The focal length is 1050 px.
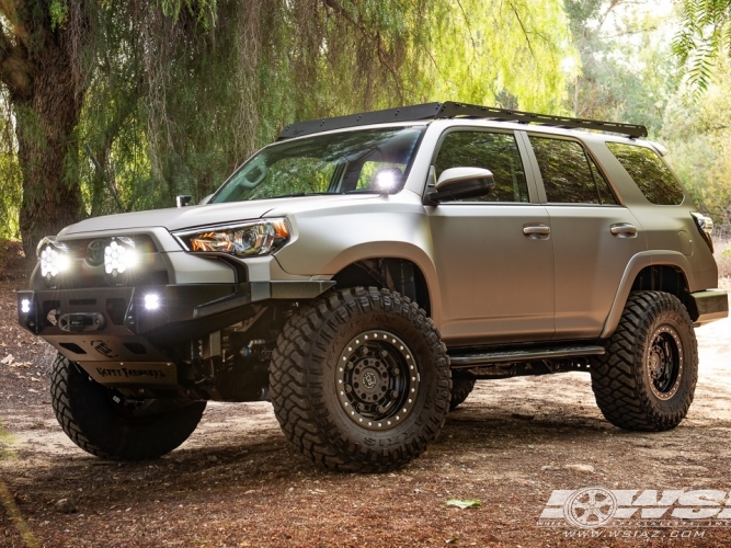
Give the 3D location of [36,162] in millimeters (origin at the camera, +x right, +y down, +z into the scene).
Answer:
(-3474, -1175, 11048)

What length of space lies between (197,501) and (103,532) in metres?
0.59

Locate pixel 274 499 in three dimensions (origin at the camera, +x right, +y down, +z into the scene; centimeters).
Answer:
(-43, 106, 492)

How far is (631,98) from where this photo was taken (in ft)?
134

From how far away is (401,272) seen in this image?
5.96 metres

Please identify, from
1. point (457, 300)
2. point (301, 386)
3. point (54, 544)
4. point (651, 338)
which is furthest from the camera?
point (651, 338)

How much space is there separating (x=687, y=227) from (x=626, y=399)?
1559mm

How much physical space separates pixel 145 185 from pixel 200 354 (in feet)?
17.9

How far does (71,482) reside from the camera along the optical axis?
232 inches

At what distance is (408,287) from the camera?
19.6 feet

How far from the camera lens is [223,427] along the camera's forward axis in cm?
800

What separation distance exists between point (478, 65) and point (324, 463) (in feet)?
28.2

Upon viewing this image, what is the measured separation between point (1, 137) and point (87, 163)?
48.5 inches

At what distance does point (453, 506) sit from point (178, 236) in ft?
6.06

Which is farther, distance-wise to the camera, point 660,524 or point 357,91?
point 357,91

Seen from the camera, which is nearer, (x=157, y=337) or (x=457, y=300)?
(x=157, y=337)

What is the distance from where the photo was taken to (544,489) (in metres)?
5.14

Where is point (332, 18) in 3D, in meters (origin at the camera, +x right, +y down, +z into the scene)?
(-0.37, -2.86, 11.72)

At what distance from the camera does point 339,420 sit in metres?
5.28

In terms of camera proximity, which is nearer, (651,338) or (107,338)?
(107,338)

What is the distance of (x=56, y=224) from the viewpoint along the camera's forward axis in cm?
1149

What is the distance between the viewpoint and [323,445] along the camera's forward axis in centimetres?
525

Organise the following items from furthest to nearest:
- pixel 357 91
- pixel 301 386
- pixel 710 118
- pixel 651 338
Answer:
pixel 710 118, pixel 357 91, pixel 651 338, pixel 301 386
